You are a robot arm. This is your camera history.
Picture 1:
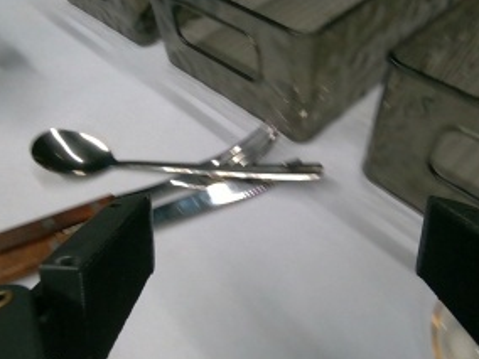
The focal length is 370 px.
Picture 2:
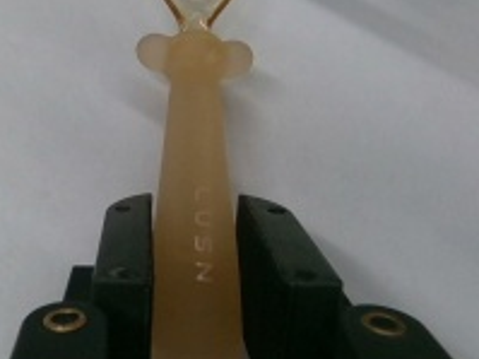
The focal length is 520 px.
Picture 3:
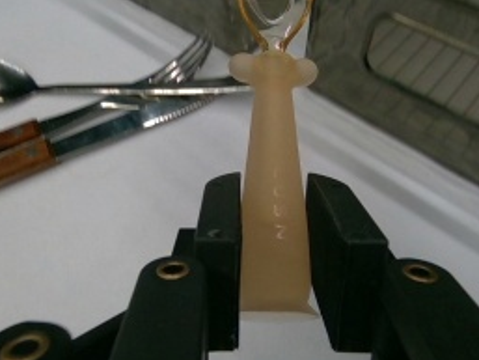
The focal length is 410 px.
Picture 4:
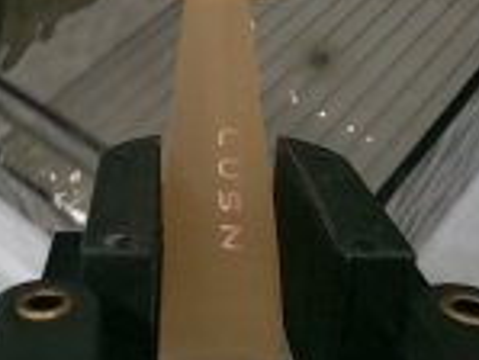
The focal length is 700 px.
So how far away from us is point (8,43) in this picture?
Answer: Close to 9.6in.
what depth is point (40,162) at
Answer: Roughly 7.9in from the viewpoint.
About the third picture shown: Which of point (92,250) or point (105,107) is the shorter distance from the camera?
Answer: The nearer one is point (92,250).
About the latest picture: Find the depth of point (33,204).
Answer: 8.8in or so.
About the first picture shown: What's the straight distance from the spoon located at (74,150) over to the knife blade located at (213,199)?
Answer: Close to 3.9in.
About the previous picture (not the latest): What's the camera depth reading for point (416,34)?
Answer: It's 6.2in away.
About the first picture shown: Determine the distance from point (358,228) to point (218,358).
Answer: approx 3.7in
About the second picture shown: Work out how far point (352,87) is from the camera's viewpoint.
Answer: About 5.7in.
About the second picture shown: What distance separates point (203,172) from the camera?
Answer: I'd estimate 3.7in.
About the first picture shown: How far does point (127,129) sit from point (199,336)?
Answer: They're about 6.1in apart.
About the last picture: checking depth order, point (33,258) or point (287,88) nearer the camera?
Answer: Point (33,258) is closer to the camera.
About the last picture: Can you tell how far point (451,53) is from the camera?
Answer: It's roughly 11.4in from the lens.
